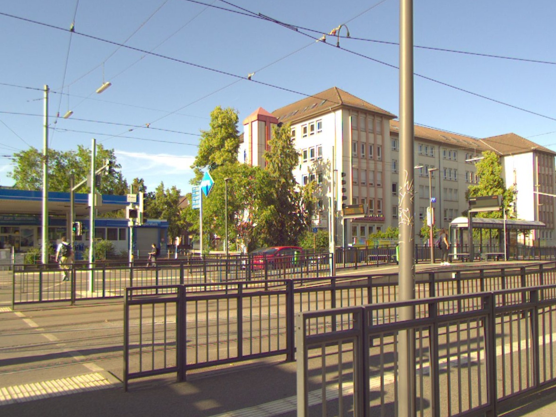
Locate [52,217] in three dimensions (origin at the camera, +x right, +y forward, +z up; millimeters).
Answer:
(-23803, 48396, -858)

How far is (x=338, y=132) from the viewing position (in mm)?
56319

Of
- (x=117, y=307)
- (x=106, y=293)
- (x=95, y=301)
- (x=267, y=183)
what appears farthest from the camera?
(x=267, y=183)

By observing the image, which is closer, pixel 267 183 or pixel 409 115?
pixel 409 115

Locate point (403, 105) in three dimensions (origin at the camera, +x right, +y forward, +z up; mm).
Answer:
(865, 3294, 683)

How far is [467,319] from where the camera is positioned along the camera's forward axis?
8.43 meters

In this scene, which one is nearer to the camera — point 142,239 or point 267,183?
point 267,183

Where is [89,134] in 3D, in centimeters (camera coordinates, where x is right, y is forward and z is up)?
(-568, 1398, 213)

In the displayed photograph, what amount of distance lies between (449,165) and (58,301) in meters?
77.2

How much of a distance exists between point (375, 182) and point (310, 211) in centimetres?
1080

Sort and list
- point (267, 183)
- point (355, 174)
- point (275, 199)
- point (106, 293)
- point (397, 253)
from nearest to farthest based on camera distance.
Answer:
point (397, 253), point (106, 293), point (267, 183), point (275, 199), point (355, 174)

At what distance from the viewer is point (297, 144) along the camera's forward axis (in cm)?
5669

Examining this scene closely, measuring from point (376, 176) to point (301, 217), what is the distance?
11.9 meters

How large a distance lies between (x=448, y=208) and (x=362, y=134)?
93.2 ft

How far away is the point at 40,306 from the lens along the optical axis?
33.2 ft

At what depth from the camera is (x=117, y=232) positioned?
52.6 m

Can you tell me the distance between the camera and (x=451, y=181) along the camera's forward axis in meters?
79.6

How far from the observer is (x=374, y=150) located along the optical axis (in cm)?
5931

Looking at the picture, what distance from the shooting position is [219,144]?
63.1m

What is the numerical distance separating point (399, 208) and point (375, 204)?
186 ft

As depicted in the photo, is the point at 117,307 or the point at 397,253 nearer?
the point at 397,253

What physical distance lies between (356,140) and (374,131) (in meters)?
3.58

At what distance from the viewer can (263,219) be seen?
46170 mm
